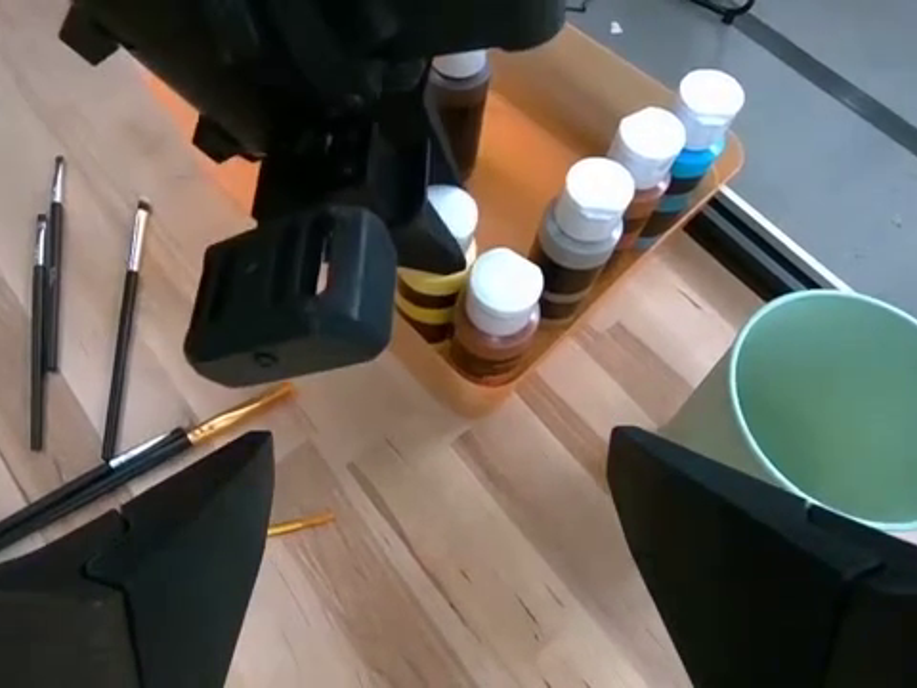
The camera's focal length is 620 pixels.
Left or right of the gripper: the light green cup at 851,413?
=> Right.
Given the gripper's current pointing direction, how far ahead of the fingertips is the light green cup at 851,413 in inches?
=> 4.7 inches.
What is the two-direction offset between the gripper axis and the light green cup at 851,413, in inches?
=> Right: 6.6 inches; down: 2.1 inches.
